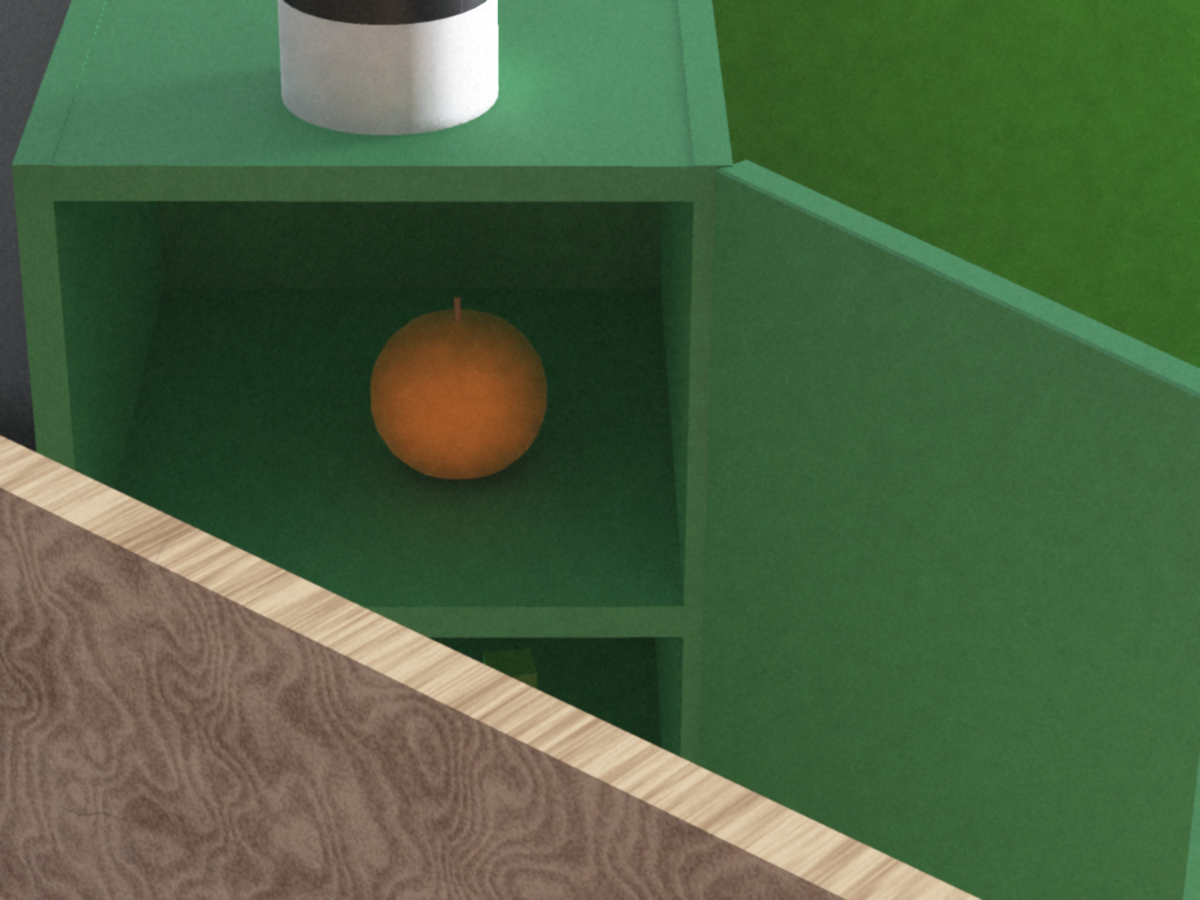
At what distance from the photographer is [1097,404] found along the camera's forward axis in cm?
97.0

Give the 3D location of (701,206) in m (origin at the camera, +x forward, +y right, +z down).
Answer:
(1.086, 0.034, -0.082)

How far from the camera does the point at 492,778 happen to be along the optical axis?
0.798 meters

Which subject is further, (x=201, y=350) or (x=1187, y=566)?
(x=201, y=350)

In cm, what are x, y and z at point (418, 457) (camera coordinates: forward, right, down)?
(121.9, -6.9, 0.3)

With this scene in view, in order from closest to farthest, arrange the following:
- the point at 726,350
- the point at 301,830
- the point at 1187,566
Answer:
the point at 301,830
the point at 1187,566
the point at 726,350

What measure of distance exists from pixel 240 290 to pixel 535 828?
0.633 m

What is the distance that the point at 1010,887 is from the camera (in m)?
1.073

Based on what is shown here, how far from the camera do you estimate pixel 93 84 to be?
1139mm

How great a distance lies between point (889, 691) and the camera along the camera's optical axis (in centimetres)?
109.1

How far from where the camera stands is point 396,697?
811 millimetres

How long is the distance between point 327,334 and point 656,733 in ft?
0.742

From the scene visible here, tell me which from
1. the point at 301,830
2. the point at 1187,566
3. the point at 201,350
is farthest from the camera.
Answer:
the point at 201,350

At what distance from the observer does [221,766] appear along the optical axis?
873mm

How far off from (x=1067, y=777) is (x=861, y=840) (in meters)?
0.117

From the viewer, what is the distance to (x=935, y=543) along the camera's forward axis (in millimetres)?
1049

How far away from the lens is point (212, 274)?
1388 mm

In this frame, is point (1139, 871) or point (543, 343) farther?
point (543, 343)

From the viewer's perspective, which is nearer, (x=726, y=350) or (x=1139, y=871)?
(x=1139, y=871)

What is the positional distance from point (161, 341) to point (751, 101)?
2.589ft

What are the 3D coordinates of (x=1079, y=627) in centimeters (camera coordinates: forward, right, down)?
(100.7, 15.0, 5.6)

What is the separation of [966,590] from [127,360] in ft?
1.279

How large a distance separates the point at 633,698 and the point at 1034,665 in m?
0.417
